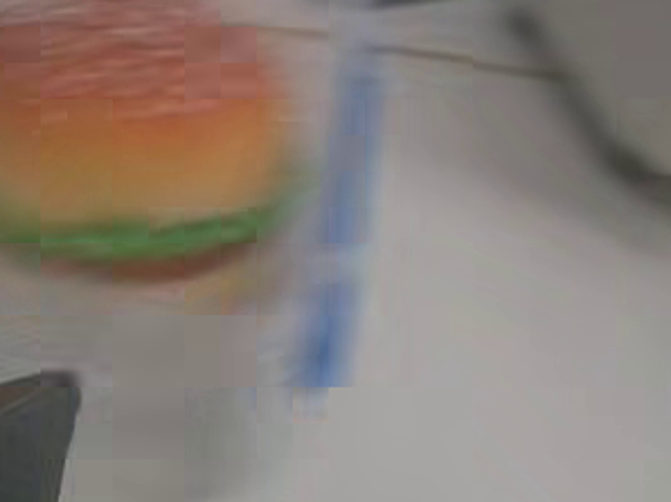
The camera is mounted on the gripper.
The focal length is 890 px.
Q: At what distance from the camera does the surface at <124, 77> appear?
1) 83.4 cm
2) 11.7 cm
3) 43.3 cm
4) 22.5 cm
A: 4
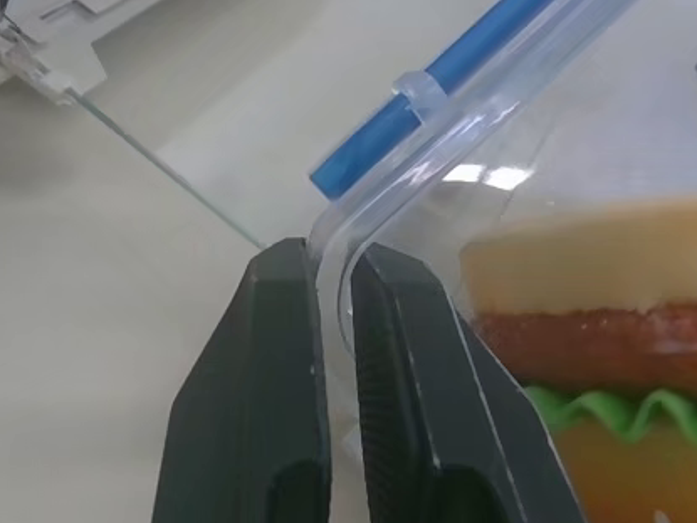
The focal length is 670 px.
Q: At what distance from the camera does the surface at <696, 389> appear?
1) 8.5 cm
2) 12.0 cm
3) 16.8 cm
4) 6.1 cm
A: 2
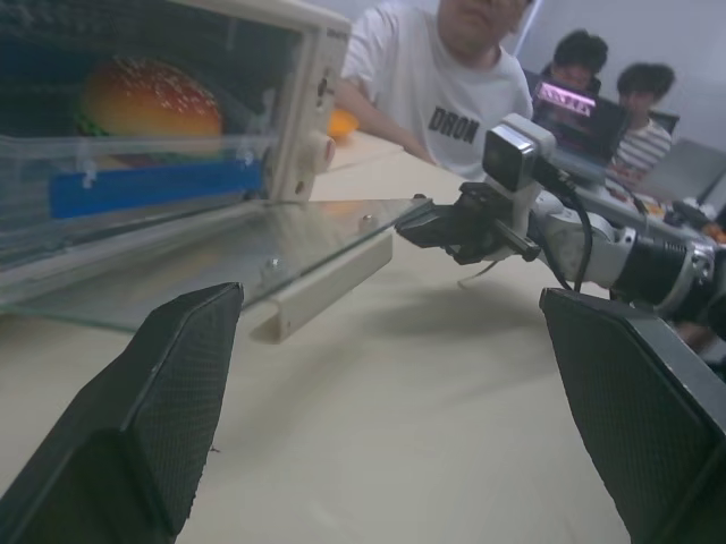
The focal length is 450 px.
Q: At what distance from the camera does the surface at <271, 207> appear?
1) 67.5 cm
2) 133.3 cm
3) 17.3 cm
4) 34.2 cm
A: 4
